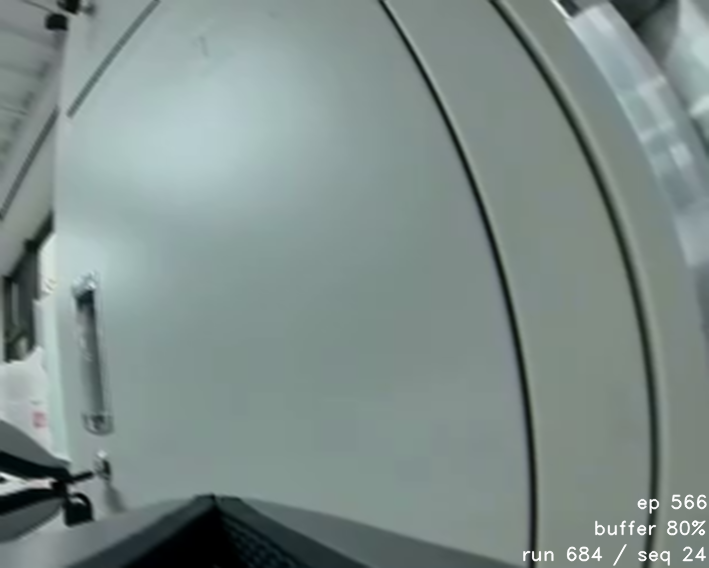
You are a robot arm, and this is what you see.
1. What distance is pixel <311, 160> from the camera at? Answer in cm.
12.3 centimeters
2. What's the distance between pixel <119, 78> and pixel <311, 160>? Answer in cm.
19.5 centimeters
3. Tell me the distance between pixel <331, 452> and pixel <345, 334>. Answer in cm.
3.9 centimeters
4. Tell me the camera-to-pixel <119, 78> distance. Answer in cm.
19.6 centimeters
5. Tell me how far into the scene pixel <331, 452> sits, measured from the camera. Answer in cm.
10.6 centimeters
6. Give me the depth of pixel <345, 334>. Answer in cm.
11.0 centimeters
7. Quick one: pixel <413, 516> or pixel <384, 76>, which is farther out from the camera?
Pixel <384, 76>
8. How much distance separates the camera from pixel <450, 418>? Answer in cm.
9.5 centimeters
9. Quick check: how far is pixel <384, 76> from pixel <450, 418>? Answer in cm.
10.8 centimeters
